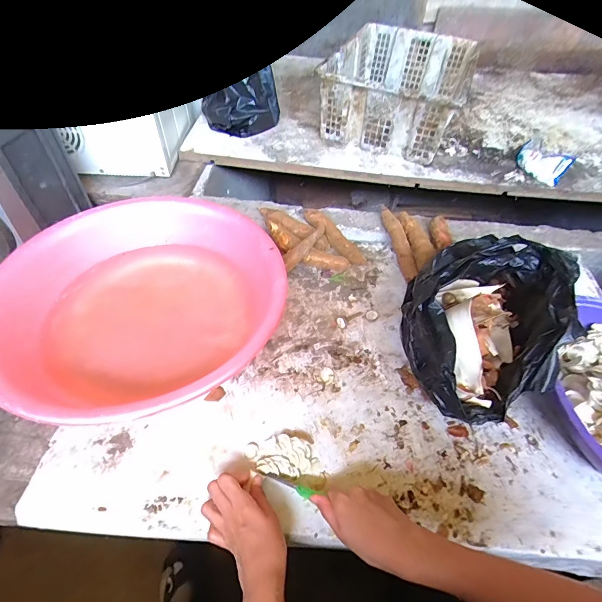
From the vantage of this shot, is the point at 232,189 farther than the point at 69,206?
Yes

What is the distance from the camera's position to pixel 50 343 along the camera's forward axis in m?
0.54

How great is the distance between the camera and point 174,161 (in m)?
0.86

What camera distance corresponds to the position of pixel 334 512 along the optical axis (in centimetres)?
40.8

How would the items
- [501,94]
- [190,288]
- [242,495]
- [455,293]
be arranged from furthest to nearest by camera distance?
1. [501,94]
2. [190,288]
3. [455,293]
4. [242,495]

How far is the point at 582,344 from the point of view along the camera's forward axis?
0.55 m

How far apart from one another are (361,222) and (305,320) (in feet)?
0.95

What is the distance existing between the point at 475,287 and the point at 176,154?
0.72 m

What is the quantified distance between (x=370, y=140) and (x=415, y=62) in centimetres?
44.2

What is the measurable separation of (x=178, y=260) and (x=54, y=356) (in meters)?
0.25

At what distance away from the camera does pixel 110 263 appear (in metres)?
0.65

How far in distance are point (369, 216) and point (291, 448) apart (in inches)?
21.18

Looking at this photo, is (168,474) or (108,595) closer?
(168,474)

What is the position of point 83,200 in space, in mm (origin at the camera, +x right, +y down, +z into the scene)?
(-453, -209, 758)

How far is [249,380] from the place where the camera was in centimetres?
55.8

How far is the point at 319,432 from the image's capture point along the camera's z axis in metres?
0.51

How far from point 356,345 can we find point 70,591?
2.951ft

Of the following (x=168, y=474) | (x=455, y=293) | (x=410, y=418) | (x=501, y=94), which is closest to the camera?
(x=168, y=474)

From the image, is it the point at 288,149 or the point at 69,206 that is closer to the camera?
the point at 69,206

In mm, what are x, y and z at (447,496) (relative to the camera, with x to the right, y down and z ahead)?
(185, 247, 460)

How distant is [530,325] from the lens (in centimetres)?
55.9

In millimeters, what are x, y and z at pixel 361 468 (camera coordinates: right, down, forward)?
(79, 218, 475)

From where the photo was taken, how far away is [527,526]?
440 mm
